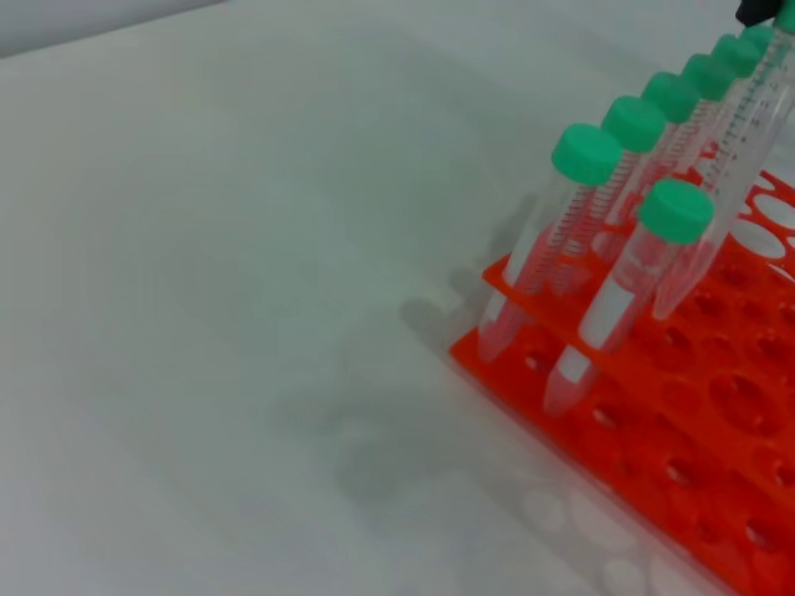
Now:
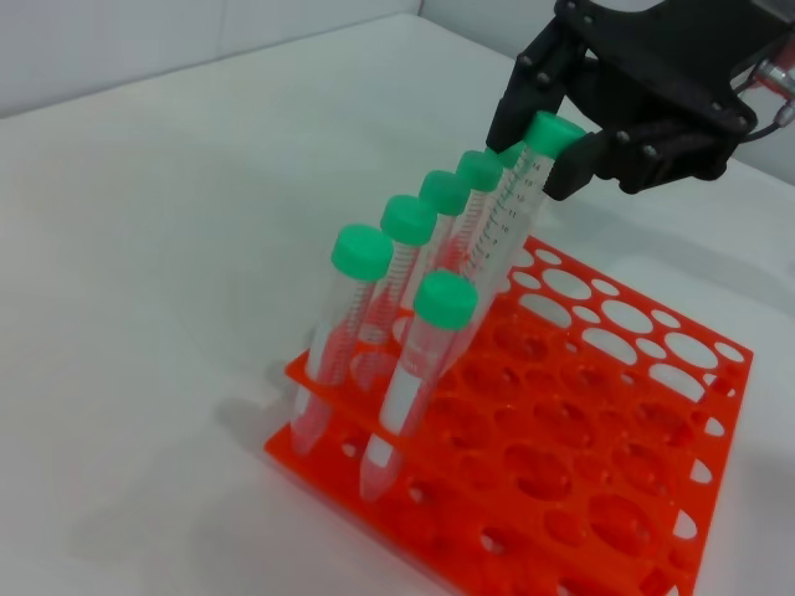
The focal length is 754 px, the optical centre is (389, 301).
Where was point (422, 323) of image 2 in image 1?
[646, 233]
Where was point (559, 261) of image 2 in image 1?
[772, 187]
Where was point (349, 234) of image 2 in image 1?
[575, 132]
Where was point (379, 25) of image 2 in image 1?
out of view
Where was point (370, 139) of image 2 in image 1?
[560, 48]
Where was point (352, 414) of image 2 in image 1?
[549, 324]
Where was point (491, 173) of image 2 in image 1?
[719, 79]
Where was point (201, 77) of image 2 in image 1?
out of view
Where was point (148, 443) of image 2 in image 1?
[339, 332]
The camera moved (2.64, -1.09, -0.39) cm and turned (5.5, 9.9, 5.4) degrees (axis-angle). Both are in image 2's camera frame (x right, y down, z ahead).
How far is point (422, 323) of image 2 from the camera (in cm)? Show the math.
Match in image 1: (646, 233)
Lens distortion: small
With the camera's turn undone = (646, 233) rotated by (-5.5, -9.9, -5.4) degrees = (503, 290)
Disparity in x = 503 - 422 = 81 px
Pixels from centre = 503 - 389 = 114 px
Depth = (focal length · move right - pixels from centre · move ahead) / disparity = (754 · 2.64 - 114 · (-0.39)) / 81 = (1990.56 - (-44.46)) / 81 = 2035.02 / 81 = 25.1 cm
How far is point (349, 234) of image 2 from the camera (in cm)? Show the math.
Match in image 1: (575, 132)
Lens distortion: small
With the camera's turn undone = (575, 132) rotated by (-5.5, -9.9, -5.4) degrees = (427, 200)
Disparity in x = 427 - 349 = 78 px
Pixels from centre = 427 - 389 = 38 px
Depth = (focal length · move right - pixels from centre · move ahead) / disparity = (754 · 2.64 - 38 · (-0.39)) / 78 = (1990.56 - (-14.82)) / 78 = 2005.38 / 78 = 25.7 cm
